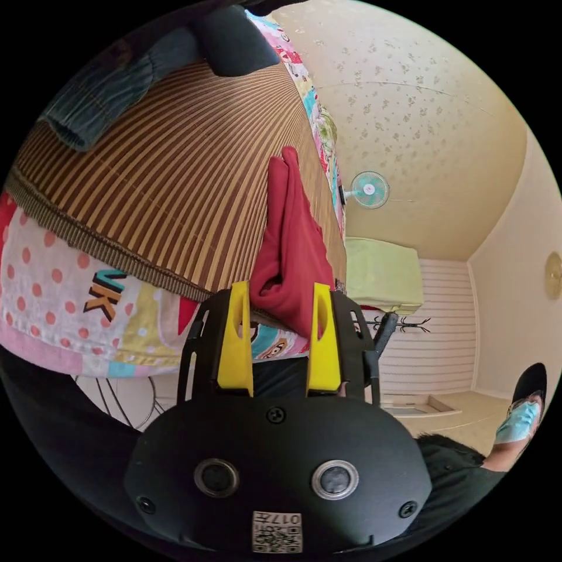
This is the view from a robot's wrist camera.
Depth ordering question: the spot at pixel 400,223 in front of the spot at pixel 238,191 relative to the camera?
nope
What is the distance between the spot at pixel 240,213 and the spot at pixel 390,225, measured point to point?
265 centimeters
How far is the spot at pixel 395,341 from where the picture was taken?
234 centimeters
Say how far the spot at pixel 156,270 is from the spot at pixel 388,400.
334 centimeters
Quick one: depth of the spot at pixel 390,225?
208 centimeters
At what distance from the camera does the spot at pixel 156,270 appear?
12 centimeters
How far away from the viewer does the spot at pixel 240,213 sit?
21 centimeters
